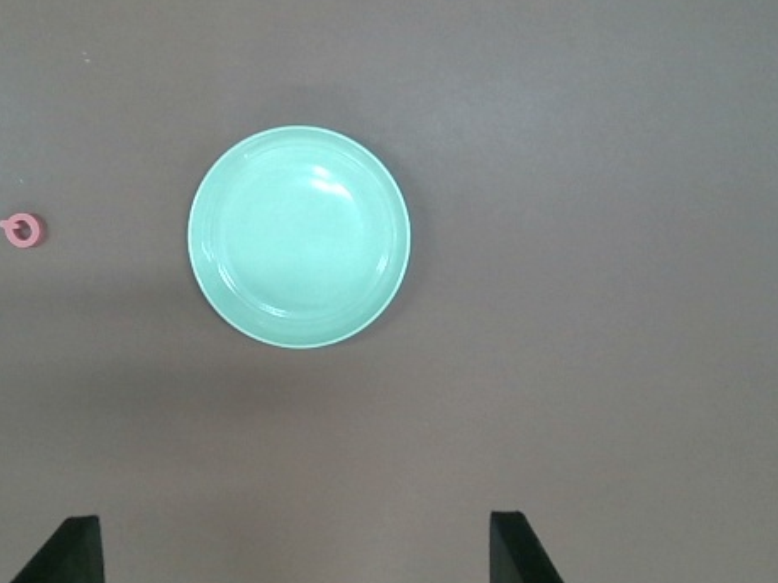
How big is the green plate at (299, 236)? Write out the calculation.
Actual size ≈ 19.9 cm
Edges: (187, 237), (411, 237)
Size in the image = 411 - 187 = 224 px
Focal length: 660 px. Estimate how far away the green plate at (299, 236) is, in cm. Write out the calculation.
Depth = focal length · actual size / size in the image = 660 · 19.9 / 224 = 58.6 cm
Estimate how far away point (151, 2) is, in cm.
58.0
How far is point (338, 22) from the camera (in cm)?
57.8
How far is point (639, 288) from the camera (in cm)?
60.6
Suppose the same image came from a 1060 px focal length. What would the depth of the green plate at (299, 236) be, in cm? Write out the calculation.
Depth = focal length · actual size / size in the image = 1060 · 19.9 / 224 = 94.2 cm
